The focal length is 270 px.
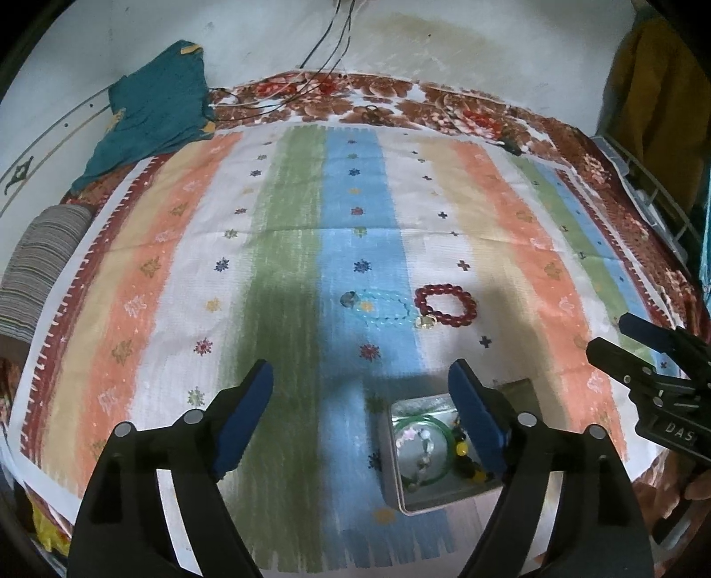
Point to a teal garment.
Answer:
[151, 110]

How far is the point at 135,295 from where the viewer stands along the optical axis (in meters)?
0.29

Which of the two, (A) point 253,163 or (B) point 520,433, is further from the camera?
(A) point 253,163

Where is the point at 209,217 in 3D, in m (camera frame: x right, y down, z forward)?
(-0.242, -0.123, 0.379)

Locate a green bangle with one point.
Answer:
(437,473)

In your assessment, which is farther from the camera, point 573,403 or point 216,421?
point 573,403

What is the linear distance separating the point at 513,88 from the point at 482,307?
3.308ft

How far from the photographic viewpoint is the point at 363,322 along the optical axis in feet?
1.01

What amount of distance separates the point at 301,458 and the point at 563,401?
0.32 metres

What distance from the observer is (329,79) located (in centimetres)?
71.6

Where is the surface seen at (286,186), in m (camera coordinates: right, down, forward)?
(-0.128, -0.186, 0.438)

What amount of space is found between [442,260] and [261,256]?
0.809 feet

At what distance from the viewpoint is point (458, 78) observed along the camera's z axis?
719 millimetres

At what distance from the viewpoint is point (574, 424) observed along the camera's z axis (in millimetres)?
240

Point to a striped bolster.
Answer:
[42, 262]

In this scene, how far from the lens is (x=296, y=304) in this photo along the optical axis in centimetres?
31.0

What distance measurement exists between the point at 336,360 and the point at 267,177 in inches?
14.26

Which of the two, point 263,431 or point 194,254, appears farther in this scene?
point 194,254

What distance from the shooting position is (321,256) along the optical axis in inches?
13.99

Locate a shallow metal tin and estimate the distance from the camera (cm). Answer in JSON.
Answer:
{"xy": [401, 497], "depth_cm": 15.0}

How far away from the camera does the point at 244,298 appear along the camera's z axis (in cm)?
30.5
